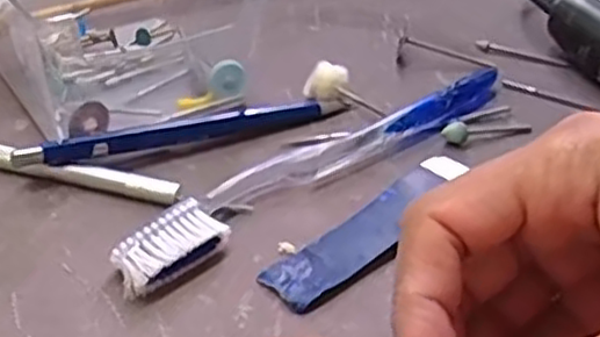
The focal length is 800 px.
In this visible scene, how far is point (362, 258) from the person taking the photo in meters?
0.260

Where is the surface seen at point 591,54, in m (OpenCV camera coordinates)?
(0.128, -0.050, 0.357)

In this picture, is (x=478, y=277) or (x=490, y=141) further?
(x=490, y=141)

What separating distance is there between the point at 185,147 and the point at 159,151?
10 mm

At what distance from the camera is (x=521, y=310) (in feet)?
0.729

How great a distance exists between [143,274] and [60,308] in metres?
0.027

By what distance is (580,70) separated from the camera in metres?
0.367

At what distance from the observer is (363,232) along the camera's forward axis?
0.271 m

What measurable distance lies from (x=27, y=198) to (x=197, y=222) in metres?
0.066

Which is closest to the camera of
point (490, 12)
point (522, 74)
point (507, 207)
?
point (507, 207)

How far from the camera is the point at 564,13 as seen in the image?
1.214ft

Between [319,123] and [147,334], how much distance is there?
124 mm

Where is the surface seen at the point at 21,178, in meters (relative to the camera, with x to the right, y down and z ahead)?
(-0.101, 0.004, 0.284)

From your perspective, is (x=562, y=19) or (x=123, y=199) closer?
(x=123, y=199)

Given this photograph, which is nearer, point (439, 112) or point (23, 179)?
point (23, 179)

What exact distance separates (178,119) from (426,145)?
0.098 m

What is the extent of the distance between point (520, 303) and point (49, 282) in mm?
140

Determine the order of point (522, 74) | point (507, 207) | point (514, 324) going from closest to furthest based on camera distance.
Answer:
point (507, 207) → point (514, 324) → point (522, 74)

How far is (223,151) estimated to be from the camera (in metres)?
0.305

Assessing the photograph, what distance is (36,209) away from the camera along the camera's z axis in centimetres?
27.3

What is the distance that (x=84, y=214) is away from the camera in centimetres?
27.2

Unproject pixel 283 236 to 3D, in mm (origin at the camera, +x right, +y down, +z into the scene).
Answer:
(-6, 23, 272)

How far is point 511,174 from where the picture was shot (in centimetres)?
19.3
